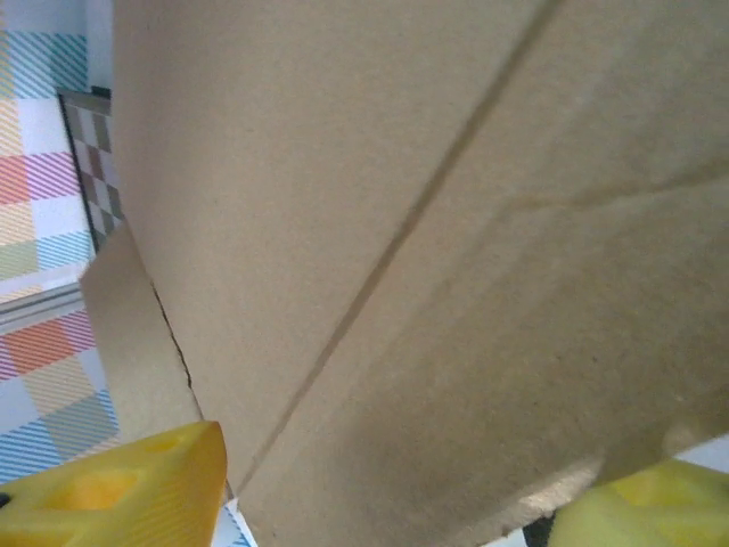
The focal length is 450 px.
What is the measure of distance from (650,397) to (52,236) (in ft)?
2.90

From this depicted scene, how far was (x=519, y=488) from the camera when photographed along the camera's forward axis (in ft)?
0.28

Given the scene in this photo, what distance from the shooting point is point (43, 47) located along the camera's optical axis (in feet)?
1.71

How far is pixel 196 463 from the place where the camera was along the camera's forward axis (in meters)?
0.08

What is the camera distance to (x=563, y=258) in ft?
0.24

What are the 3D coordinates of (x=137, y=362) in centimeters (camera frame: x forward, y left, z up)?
(22.1, 11.0, -4.4)

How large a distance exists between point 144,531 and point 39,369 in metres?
0.91

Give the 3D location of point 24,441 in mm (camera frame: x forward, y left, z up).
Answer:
(709, 535, -266)

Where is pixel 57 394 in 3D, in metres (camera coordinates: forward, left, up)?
(0.768, 0.523, -0.207)

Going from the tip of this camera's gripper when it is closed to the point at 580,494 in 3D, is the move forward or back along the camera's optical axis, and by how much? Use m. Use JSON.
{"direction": "back", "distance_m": 0.028}

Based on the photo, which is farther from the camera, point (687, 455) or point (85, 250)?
point (85, 250)

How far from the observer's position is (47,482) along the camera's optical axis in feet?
0.22

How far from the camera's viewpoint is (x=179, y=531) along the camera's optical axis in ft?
0.23

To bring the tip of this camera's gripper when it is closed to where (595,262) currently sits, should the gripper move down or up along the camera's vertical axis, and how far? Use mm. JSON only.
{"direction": "up", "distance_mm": 37}

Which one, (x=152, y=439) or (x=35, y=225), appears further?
(x=35, y=225)

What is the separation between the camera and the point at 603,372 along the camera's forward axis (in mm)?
70

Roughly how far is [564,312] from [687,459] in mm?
202

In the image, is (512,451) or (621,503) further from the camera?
(512,451)

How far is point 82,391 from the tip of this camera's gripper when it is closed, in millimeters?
868

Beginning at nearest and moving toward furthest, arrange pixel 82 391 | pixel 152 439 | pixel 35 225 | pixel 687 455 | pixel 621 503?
pixel 621 503 → pixel 152 439 → pixel 687 455 → pixel 35 225 → pixel 82 391

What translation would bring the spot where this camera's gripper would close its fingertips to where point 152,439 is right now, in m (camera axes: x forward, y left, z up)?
(-0.011, 0.040, 0.005)

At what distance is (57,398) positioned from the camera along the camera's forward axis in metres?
0.77

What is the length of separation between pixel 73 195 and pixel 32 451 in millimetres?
413

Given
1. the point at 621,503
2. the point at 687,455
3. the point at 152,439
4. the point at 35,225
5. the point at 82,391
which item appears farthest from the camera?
the point at 82,391

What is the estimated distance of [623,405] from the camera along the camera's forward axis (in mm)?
68

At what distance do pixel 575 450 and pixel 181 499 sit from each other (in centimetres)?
6.5

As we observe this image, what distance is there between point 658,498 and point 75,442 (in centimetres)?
88.0
